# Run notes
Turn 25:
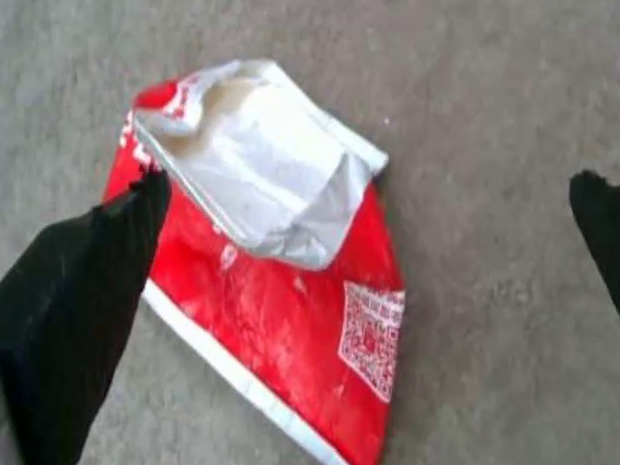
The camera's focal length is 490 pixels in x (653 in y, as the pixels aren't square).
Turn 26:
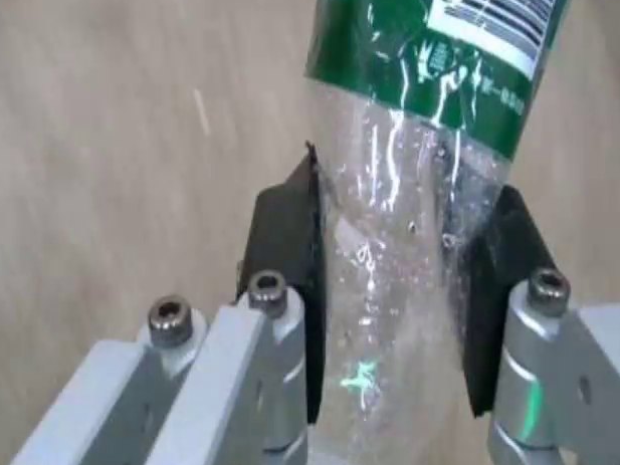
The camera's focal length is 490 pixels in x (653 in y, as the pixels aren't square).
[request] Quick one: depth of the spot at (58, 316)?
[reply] 390 mm.
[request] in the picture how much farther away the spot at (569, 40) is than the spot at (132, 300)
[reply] 98 mm.
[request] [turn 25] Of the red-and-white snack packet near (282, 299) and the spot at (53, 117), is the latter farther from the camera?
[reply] Yes.
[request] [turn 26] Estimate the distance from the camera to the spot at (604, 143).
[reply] 440 mm.
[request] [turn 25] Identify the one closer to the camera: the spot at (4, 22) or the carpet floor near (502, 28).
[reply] The carpet floor near (502, 28).
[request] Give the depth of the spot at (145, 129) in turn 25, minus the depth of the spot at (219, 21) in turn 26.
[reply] -306 mm.
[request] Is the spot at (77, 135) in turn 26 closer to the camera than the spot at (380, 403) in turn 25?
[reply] No.
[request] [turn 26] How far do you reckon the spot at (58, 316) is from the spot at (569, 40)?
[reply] 517 mm.
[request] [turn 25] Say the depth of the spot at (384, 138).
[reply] 213 mm.
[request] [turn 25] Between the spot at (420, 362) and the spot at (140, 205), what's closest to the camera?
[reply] The spot at (140, 205).
